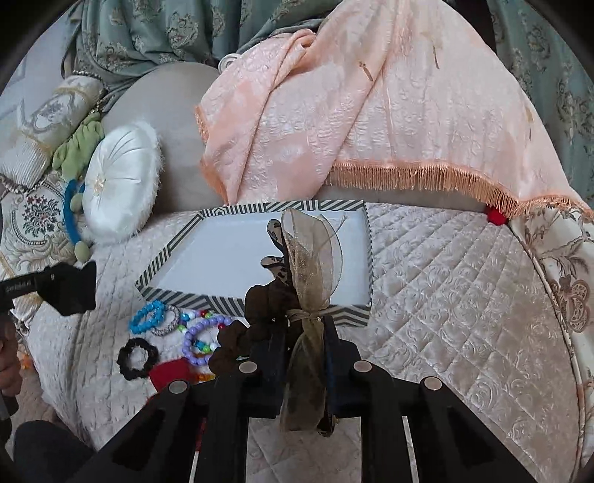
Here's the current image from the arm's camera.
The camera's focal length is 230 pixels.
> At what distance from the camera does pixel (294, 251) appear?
Roughly 13.1 cm from the viewpoint.
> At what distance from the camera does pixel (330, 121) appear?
Roughly 38.5 cm from the viewpoint.
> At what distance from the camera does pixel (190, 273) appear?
Roughly 34.1 cm from the viewpoint.
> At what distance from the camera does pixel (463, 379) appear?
Roughly 14.4 cm from the viewpoint.
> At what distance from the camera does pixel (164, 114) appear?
Roughly 51.6 cm from the viewpoint.
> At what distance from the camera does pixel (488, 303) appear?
Roughly 20.6 cm from the viewpoint.
